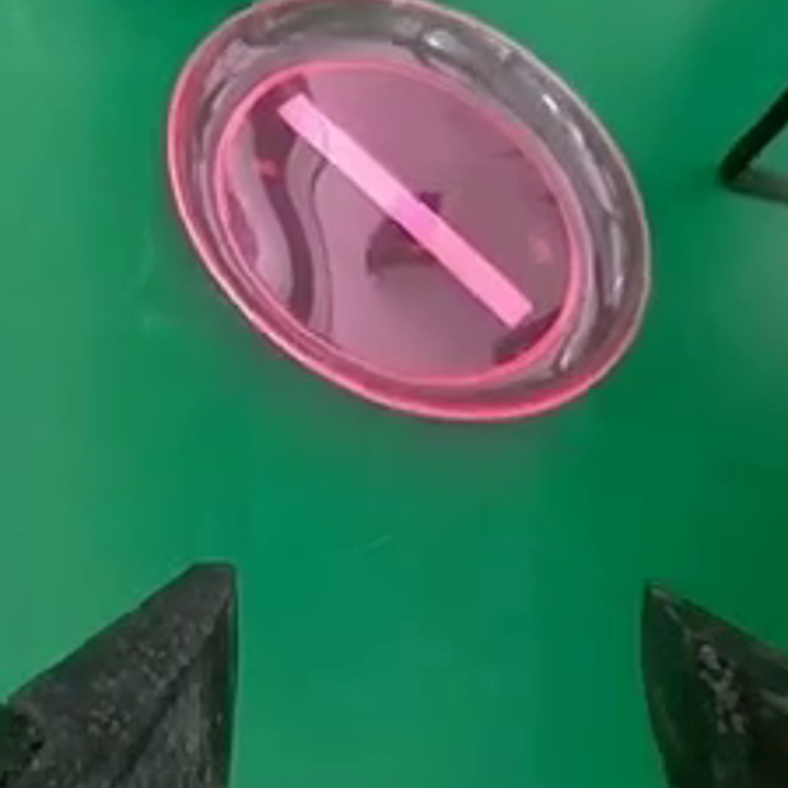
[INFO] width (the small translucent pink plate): 0.15 meters
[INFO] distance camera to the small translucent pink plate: 0.35 meters
